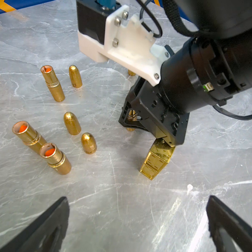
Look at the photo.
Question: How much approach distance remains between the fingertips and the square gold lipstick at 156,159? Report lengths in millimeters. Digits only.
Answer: 59

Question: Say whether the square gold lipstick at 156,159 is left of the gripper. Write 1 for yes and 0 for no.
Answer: 0

